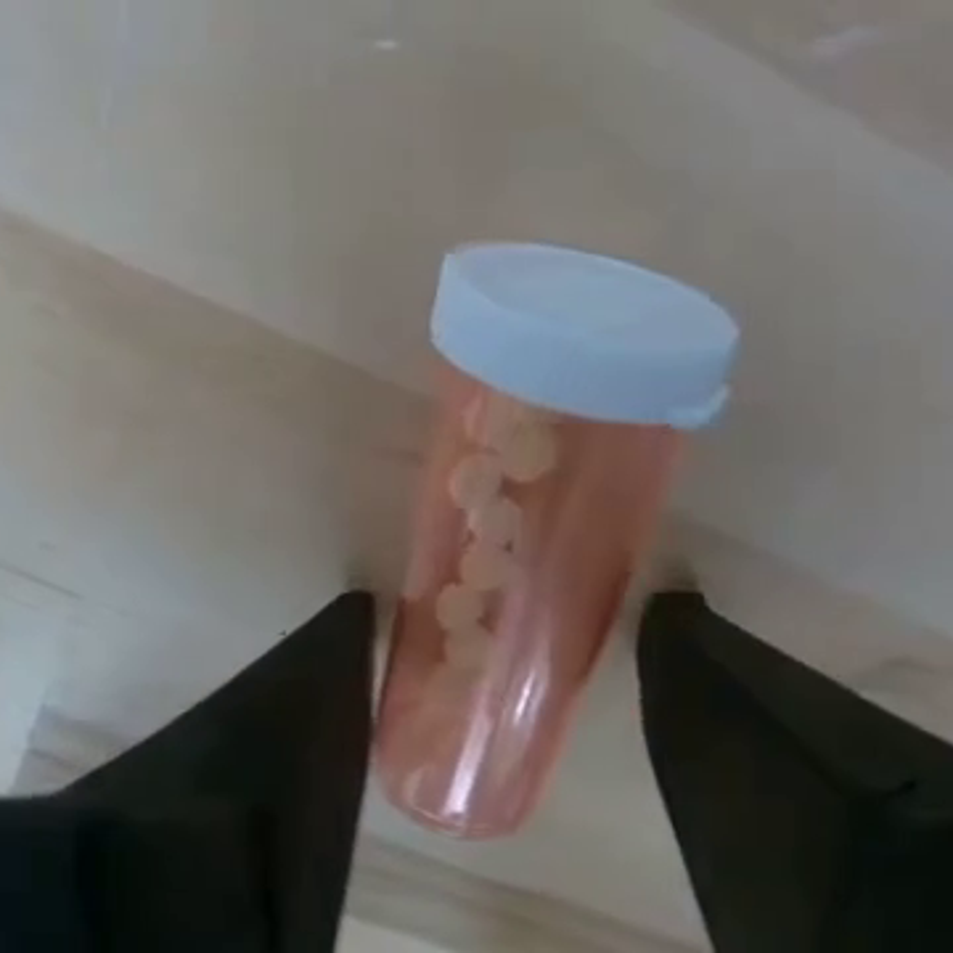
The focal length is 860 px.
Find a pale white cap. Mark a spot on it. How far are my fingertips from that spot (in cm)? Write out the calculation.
Where the fingertips would meet: pixel (503, 628), depth ≈ 10.9 cm
Pale white cap: pixel (583, 337), depth ≈ 7.7 cm
Forward = object depth - fingertip depth = 7.7 - 10.9 = -3.2 cm
Right of the fingertips ≈ 0.4 cm
Down from the fingertips ≈ -3.2 cm
Distance = √(forward² + right² + down²) = √((-3.2)² + 0.4² + (-3.2)²) = 4.5 cm
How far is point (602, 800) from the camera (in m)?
0.125
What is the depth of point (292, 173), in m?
0.086
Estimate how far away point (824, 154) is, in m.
0.082
